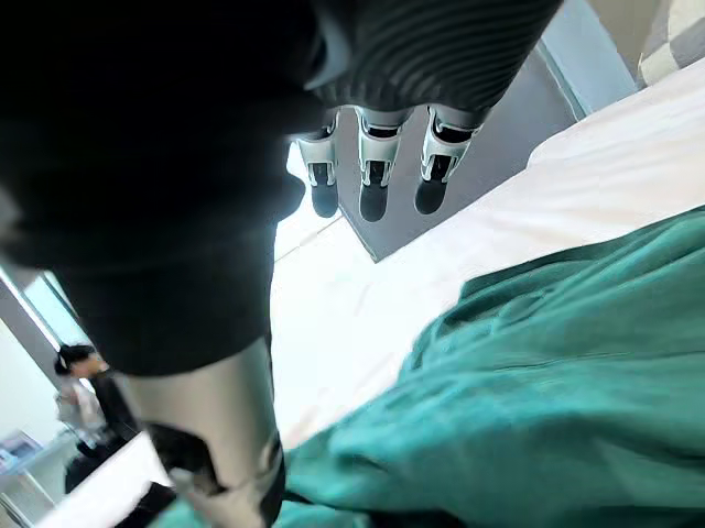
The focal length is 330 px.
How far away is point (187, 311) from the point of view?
0.064 metres

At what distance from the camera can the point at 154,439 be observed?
0.247 ft

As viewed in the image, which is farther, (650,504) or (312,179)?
(312,179)

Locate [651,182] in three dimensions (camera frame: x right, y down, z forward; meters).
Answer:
(0.370, -0.115, 0.396)

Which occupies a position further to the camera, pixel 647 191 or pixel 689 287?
pixel 647 191

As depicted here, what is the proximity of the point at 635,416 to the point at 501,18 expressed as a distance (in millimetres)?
115

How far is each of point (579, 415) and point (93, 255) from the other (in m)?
0.137

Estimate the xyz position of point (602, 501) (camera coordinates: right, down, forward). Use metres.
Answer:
(0.079, 0.068, 0.100)

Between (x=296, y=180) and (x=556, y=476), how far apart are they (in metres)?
0.121

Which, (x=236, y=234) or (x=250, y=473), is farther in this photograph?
(x=250, y=473)

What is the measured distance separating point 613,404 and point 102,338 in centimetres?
14.3

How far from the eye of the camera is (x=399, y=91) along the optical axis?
80 mm

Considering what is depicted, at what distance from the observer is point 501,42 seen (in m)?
0.070

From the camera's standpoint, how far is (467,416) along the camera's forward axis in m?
0.131

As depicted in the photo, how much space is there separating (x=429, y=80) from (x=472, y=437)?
0.120m

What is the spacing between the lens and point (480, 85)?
82 mm

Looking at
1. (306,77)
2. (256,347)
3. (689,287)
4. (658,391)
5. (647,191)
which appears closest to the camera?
(306,77)

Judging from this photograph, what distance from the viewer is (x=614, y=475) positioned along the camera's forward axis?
0.319ft

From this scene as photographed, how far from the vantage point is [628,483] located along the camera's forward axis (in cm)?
9.5

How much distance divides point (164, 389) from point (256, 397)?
0.020m

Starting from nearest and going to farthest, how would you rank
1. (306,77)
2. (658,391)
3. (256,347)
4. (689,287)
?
(306,77), (256,347), (658,391), (689,287)

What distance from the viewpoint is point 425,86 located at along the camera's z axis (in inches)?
3.12

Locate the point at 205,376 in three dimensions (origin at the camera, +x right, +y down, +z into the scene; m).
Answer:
(-0.029, 0.021, 0.071)
